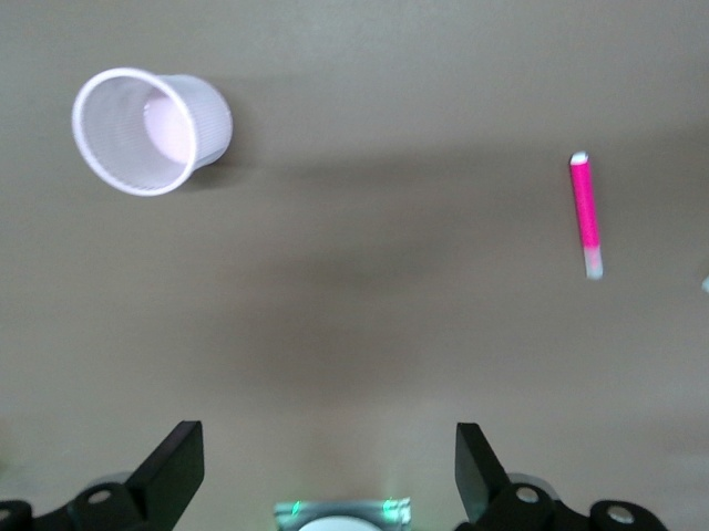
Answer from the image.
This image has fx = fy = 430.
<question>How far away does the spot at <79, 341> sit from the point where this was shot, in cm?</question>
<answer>50.6 centimetres.</answer>
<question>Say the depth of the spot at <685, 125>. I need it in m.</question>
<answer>0.388 metres.</answer>
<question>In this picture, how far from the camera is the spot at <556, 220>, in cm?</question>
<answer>43.0 centimetres.</answer>
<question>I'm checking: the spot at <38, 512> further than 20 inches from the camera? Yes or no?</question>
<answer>Yes.</answer>
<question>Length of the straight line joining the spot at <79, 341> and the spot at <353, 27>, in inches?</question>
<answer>18.2 inches.</answer>
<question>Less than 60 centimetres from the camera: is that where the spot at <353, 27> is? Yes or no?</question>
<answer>Yes.</answer>
